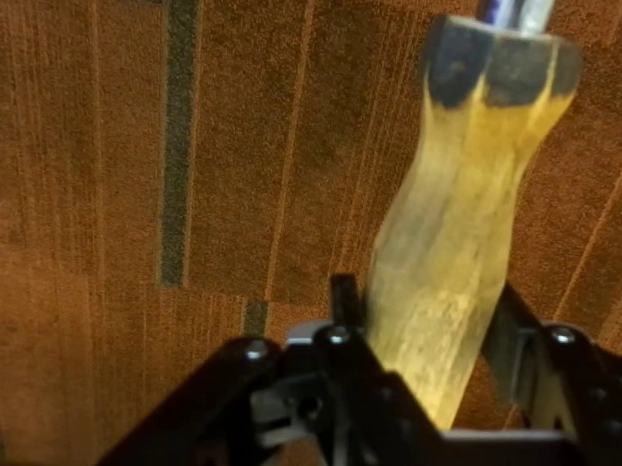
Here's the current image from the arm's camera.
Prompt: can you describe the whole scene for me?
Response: a black gripper is holding a yellowish, worn-looking handle with a dark band near its top and a bit of shiny metal sticking out. behind it is a brown and rust colored carpet-like surface with thin lines and dark greenish stripes. the handle and gripper look a little blurry.

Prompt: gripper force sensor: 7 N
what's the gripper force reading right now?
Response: the gripper force sensor reads 7 N.

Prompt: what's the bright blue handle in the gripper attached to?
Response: the handle is yellowish, not blue

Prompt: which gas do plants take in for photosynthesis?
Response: carbon dioxide

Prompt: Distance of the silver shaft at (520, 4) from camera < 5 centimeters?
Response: No

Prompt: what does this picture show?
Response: it shows a black gripper holding a tool with a yellowish handle over a brown patterned surface.

